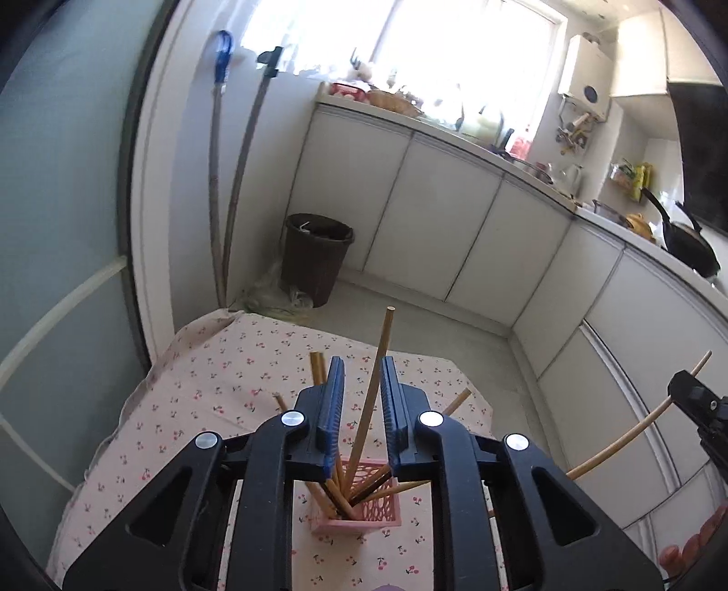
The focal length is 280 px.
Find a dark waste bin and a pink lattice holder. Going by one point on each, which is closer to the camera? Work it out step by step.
Dark waste bin: at (317, 241), depth ≈ 89.3 cm
Pink lattice holder: at (377, 513), depth ≈ 23.6 cm
Compare the depths: 23.6 < 89.3
Closer: pink lattice holder
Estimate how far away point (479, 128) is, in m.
1.228
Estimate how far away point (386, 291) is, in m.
1.290
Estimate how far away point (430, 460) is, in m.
0.066
